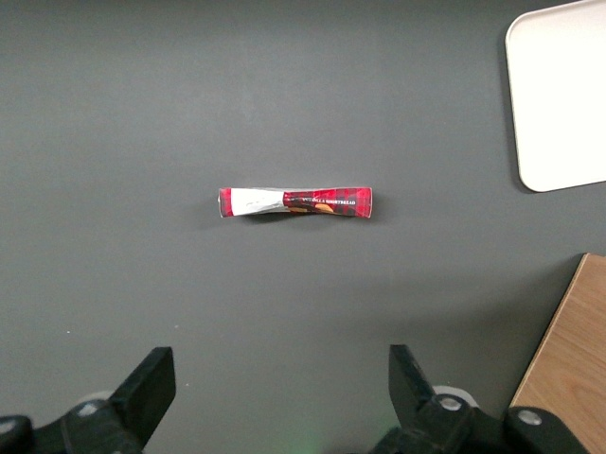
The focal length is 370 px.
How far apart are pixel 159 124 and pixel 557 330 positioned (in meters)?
0.720

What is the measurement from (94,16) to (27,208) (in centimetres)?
33.7

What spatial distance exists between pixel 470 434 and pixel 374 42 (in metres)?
0.583

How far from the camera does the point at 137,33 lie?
0.578 metres

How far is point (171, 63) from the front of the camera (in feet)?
1.909

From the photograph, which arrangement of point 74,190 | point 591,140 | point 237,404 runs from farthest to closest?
point 237,404 > point 74,190 > point 591,140

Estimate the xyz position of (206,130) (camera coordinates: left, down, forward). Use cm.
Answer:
(16.0, -16.5, 59.4)

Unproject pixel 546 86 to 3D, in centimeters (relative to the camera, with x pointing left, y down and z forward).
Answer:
(-36.6, -22.1, 55.4)

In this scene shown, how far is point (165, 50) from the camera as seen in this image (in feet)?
1.901

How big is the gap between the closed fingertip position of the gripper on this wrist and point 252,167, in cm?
46.9

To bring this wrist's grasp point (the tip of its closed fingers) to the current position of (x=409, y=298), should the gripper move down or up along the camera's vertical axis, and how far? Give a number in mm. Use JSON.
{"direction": "down", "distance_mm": 59}

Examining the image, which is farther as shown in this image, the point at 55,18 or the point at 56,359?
the point at 56,359

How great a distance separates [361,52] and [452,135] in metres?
0.192

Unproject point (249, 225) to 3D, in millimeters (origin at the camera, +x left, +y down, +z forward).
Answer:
(93, -11, 613)

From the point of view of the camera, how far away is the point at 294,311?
628mm

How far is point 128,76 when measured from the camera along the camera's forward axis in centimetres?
58.8

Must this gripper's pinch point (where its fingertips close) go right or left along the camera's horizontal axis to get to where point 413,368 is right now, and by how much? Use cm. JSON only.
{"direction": "right", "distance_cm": 4.9}

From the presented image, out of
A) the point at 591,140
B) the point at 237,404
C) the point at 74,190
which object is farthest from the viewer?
the point at 237,404

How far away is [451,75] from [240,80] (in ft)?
1.072

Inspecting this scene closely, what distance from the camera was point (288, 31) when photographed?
22.27 inches

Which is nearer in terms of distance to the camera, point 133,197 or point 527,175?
point 527,175

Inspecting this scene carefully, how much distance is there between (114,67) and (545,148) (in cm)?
69.5

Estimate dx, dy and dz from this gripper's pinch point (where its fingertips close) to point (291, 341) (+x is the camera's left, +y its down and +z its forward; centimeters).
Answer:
(1.3, 13.8, 47.3)

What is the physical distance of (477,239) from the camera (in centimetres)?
59.4

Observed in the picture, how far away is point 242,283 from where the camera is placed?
62.7cm

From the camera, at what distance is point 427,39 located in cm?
55.7
